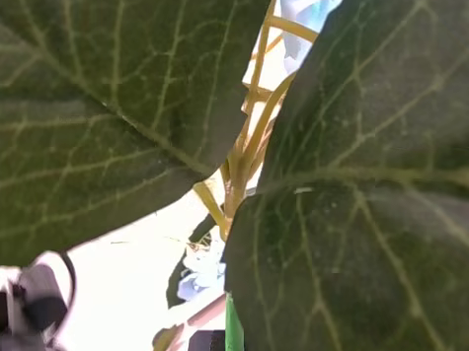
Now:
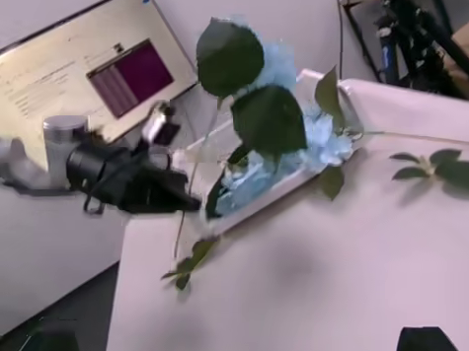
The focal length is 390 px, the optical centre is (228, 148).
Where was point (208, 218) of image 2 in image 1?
[169, 305]
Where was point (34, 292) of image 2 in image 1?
out of view
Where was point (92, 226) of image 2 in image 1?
hidden
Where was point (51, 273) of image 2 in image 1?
out of view
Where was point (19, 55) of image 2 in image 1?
out of view
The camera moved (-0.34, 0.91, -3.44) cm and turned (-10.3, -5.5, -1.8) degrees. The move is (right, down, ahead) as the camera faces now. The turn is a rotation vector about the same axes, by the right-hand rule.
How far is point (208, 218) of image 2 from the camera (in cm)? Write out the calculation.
In image 1: (169, 305)
Lens distortion: small
Without the rotation = (169, 305) rotated by (10.3, 5.5, 1.8) degrees = (206, 226)
Parallax in y = 226 − 218 = 8 px, too small to triangulate
Depth by eye ≈ 70.1 cm
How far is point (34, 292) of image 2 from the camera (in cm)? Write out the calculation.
In image 1: out of view, so can't triangulate
Depth by eye ≈ 268.6 cm
